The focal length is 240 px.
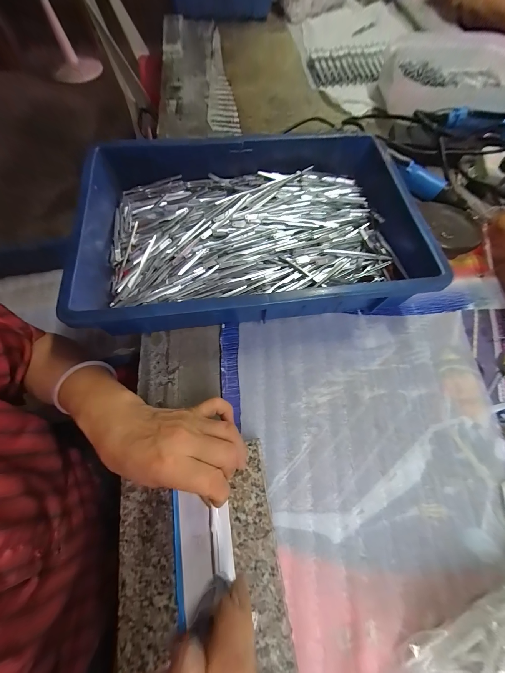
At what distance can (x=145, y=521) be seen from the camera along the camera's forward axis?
214 mm

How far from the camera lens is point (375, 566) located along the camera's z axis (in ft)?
0.758

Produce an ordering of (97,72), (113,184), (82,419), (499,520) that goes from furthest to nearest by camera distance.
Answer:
(97,72) > (113,184) > (499,520) > (82,419)

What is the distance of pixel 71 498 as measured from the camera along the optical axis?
29.2 centimetres

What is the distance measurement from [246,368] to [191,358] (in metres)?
0.072

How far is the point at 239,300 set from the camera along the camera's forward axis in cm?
25.0

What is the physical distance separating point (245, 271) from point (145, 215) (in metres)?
0.194

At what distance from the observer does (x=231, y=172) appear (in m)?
0.386

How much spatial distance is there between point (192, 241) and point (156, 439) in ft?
0.867

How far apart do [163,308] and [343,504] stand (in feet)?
0.910

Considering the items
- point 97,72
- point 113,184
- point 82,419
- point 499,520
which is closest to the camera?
point 82,419

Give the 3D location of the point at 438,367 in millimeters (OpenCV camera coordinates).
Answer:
(241, 40, 308)

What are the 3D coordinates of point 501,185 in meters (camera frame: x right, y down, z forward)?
(0.436, -0.265, 0.417)

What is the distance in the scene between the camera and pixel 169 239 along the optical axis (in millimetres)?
342

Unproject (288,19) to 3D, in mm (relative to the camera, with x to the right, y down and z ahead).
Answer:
(96, -841, 631)

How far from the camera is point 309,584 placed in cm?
22.3

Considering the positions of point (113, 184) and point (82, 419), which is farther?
point (113, 184)

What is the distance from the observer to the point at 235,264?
12.69 inches

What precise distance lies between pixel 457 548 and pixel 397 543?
0.194 feet

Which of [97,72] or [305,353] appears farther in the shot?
[97,72]

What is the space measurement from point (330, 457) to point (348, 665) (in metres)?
0.160

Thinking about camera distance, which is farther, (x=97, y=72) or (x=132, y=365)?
(x=97, y=72)

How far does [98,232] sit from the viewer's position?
0.349 meters
